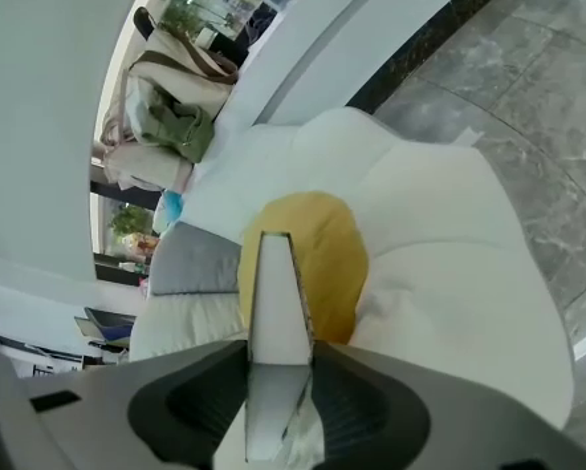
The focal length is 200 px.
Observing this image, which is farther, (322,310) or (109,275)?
(109,275)

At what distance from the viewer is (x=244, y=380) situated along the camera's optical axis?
91 mm

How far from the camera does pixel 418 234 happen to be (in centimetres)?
20.4

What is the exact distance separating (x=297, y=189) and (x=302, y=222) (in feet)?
0.26

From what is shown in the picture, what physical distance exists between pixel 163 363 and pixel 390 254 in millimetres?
227

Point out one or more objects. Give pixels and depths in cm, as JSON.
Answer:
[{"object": "cushion", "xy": [333, 243], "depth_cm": 29.9}]

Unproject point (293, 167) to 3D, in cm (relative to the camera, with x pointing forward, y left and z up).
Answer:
(39.9, -0.2, 13.6)

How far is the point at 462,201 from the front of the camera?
6.88 inches

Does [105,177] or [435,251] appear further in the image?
[105,177]

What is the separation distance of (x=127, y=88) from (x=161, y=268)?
0.52 meters

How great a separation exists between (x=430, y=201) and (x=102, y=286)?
1915 millimetres

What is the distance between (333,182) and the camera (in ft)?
1.09

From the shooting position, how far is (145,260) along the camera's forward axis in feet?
4.06

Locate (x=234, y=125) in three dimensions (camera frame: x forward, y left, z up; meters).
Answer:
(0.507, 0.160, 0.304)

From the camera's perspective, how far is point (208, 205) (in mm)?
554

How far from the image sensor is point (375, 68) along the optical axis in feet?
1.58

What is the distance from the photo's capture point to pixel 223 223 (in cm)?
55.6

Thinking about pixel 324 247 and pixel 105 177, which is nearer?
pixel 324 247
